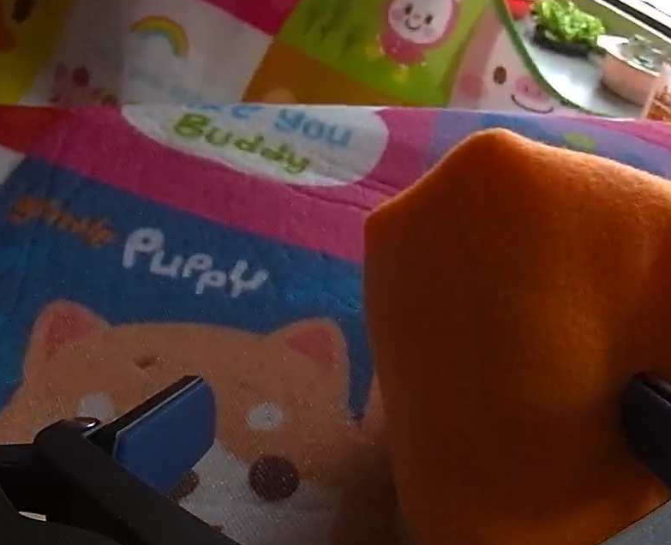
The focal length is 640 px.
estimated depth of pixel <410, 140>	353 millimetres
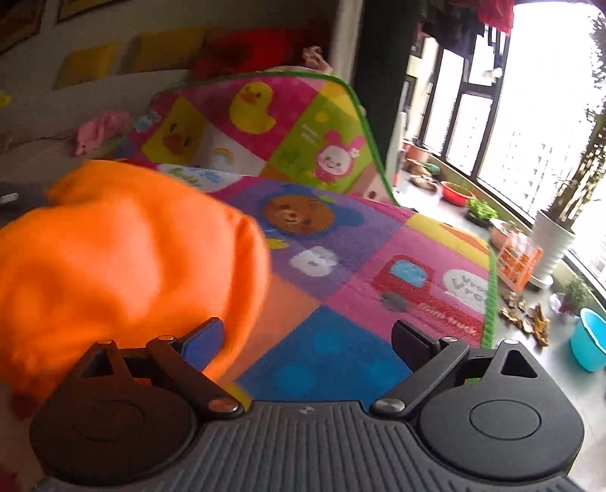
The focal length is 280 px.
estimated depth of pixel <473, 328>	216 millimetres
